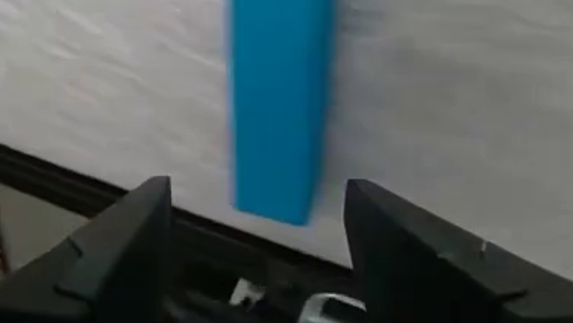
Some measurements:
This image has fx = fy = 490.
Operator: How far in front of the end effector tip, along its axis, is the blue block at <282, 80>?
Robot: 28 millimeters.
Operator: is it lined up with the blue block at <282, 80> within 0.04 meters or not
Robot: yes
